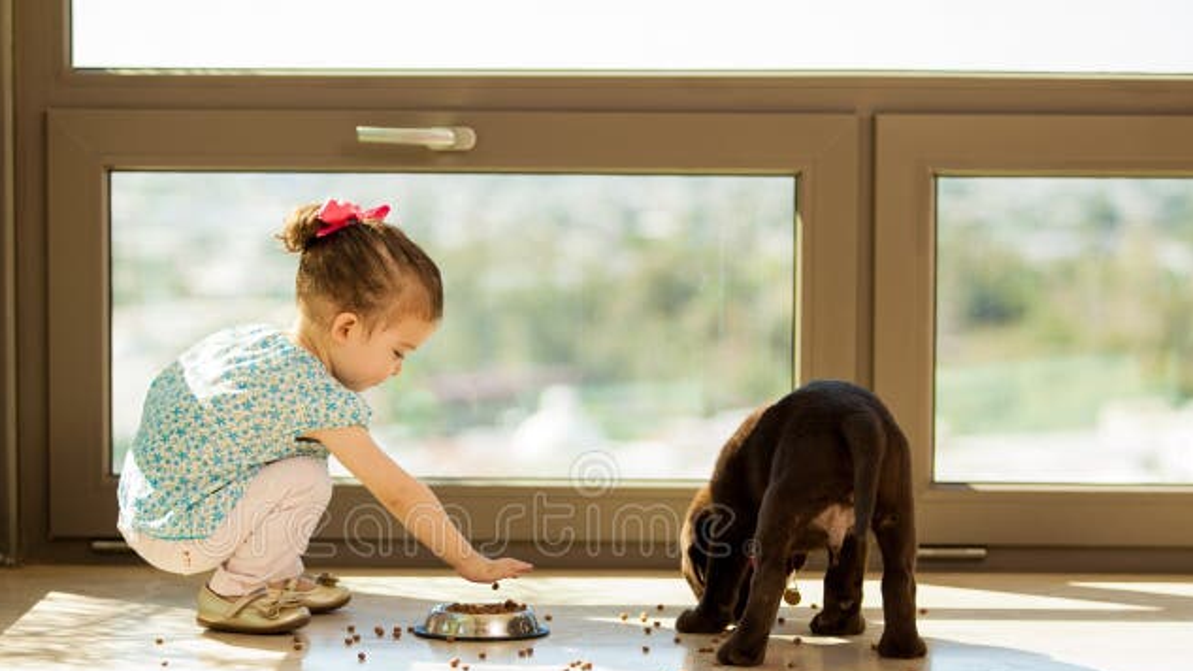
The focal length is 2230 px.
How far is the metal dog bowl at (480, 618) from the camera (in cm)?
333.8
